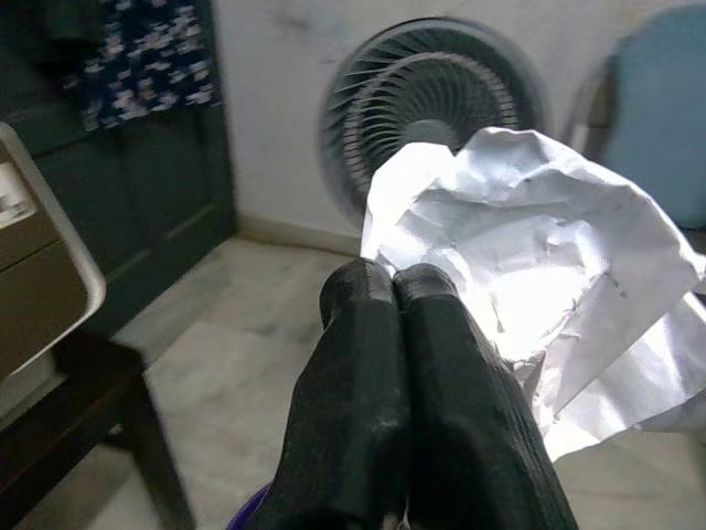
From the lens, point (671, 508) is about 32.5 inches away.
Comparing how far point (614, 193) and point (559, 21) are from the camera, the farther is point (559, 21).
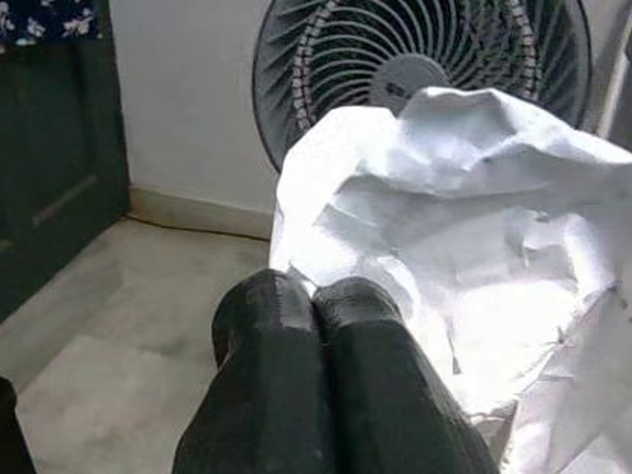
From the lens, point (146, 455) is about 36.0 inches away.
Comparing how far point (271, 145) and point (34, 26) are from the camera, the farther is point (34, 26).
